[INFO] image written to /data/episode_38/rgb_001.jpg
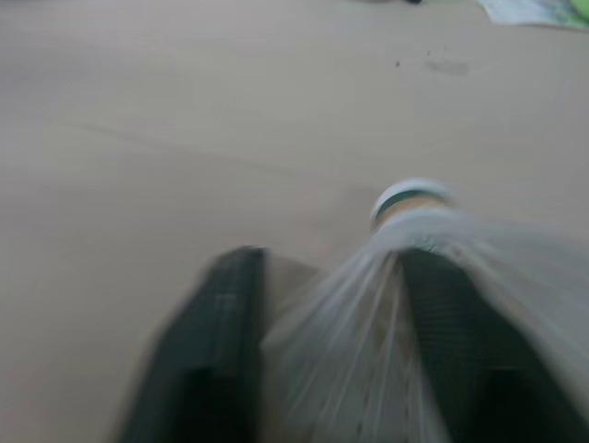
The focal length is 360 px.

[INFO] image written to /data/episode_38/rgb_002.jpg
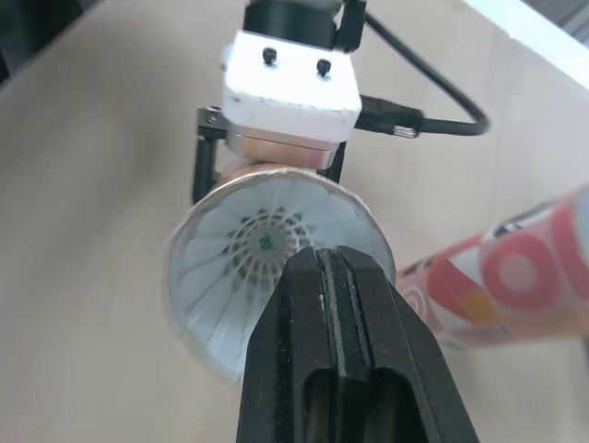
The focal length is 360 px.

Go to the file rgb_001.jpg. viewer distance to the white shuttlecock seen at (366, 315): 9.4 cm
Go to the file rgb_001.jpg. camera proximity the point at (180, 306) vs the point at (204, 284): the point at (204, 284)
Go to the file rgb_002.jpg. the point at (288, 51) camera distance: 13.7 cm
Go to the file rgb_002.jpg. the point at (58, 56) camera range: 25.7 cm
